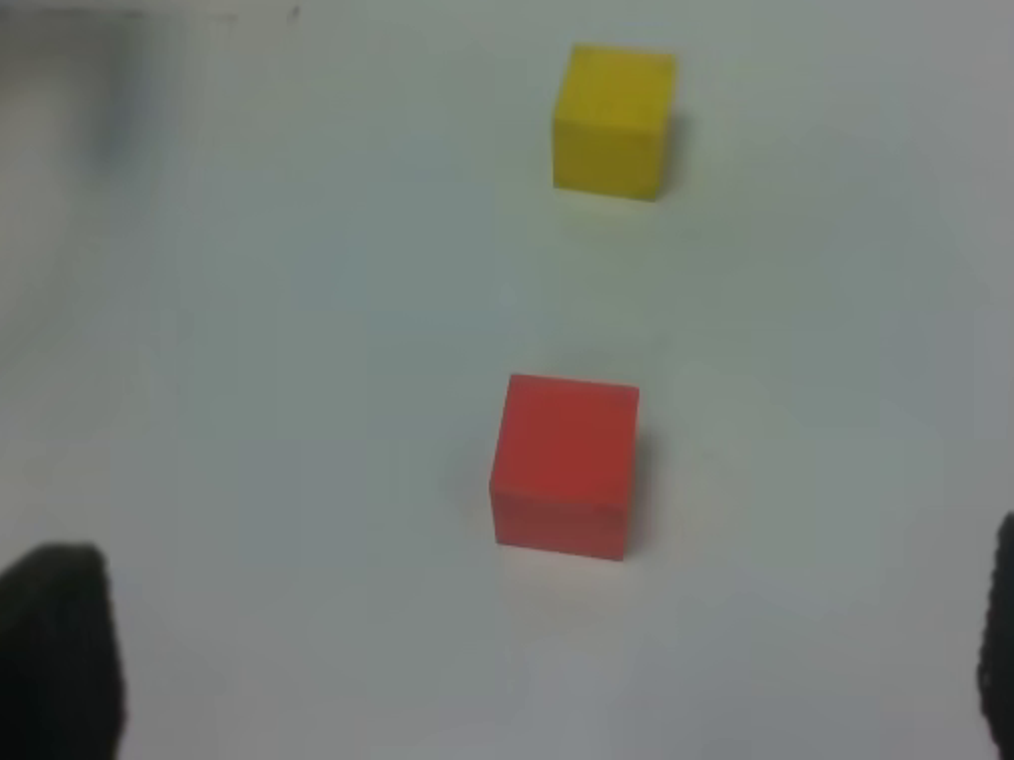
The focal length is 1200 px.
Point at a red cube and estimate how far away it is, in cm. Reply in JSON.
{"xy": [568, 466], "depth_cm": 35.6}
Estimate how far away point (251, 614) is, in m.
0.37
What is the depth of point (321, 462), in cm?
40.0
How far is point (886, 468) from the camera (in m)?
0.39
